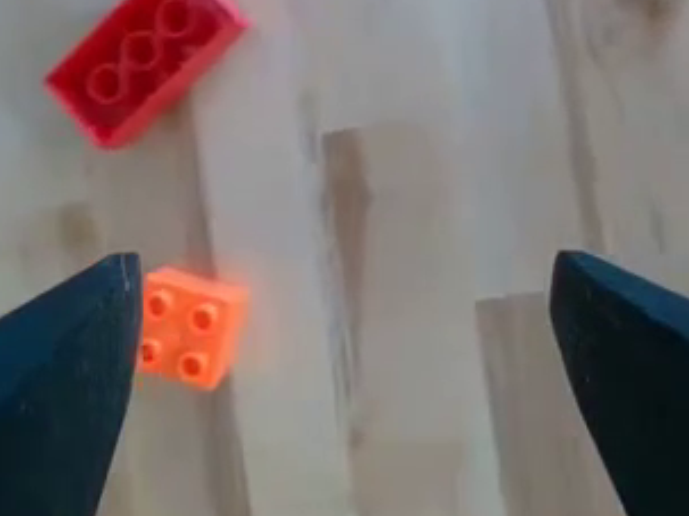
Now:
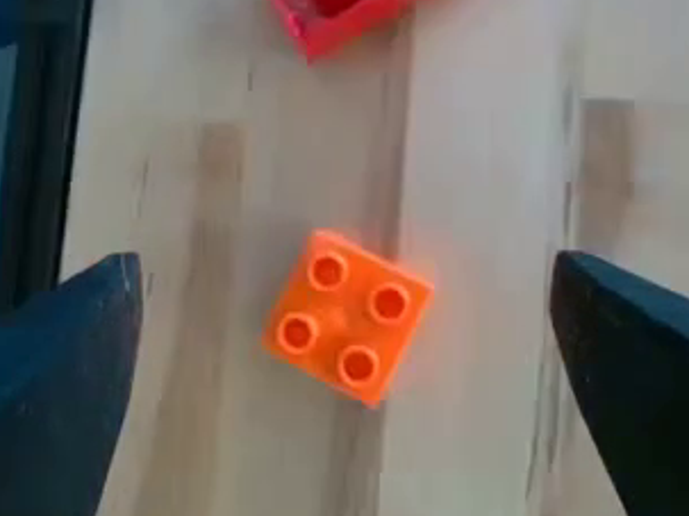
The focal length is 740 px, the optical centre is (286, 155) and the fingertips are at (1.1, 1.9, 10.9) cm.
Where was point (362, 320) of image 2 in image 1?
[187, 334]
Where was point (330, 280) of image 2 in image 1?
[160, 311]
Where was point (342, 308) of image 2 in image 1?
[172, 329]
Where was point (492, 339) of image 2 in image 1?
[291, 322]
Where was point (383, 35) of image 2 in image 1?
[170, 117]
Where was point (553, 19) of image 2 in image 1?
[289, 78]
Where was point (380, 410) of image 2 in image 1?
[225, 388]
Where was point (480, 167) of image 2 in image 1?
[260, 200]
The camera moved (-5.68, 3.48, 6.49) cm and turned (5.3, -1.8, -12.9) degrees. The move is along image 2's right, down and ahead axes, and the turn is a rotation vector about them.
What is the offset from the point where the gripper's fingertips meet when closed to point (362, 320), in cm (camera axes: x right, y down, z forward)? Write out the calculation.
Same point in image 1: (187, 334)
Lens distortion: small
With the camera's turn undone = (187, 334) rotated by (-5.3, 1.8, 12.9) degrees = (162, 382)
Parallax in x = 162 - 362 = -200 px
Pixels from centre = 162 - 286 = -124 px
Depth = (focal length · move right - pixels from centre · move ahead) / parallax = (740 · (-5.68) - (-124) · 6.49) / (-200) = (-4203.2 - (-804.76)) / (-200) = -3398.44 / (-200) = 17.0 cm
Right of the camera = (x - centre x) · depth / focal length = (362 - 286) · 17.0 / 740 = 1.7 cm
Down from the camera = (y - centre y) · depth / focal length = (320 - 155) · 17.0 / 740 = 3.8 cm
Offset = (right, down, depth) - fingertips = (1.7, 3.8, 17.0) - (1.1, 1.9, 10.9) = (0.6, 1.9, 6.1) cm
Would closing now pinch that exact spot? no
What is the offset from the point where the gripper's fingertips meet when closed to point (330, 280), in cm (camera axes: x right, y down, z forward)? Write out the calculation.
Same point in image 1: (160, 311)
Lens distortion: small
With the camera's turn undone = (160, 311) rotated by (-5.3, 1.8, 12.9) degrees = (141, 352)
Parallax in x = 141 - 330 = -189 px
Pixels from centre = 141 - 286 = -145 px
Depth = (focal length · move right - pixels from centre · move ahead) / parallax = (740 · (-5.68) - (-145) · 6.49) / (-189) = (-4203.2 - (-941.05)) / (-189) = -3262.15 / (-189) = 17.3 cm
Right of the camera = (x - centre x) · depth / focal length = (330 - 286) · 17.3 / 740 = 1.0 cm
Down from the camera = (y - centre y) · depth / focal length = (280 - 155) · 17.3 / 740 = 2.9 cm
Offset = (right, down, depth) - fingertips = (1.0, 2.9, 17.3) - (1.1, 1.9, 10.9) = (-0.1, 1.0, 6.4) cm
Would closing now pinch that exact spot? no
